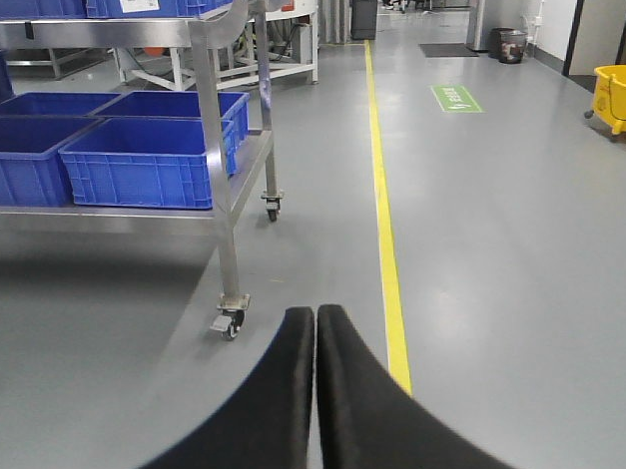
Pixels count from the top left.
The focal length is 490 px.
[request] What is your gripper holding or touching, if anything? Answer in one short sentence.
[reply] My gripper isn't holding or touching anything.
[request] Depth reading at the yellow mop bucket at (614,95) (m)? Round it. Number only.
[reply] 2.8
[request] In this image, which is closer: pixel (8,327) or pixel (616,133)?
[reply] pixel (8,327)
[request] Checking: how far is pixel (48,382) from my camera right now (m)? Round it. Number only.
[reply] 1.3
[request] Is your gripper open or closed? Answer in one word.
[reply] Closed
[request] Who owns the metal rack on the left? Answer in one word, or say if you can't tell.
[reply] Unknown
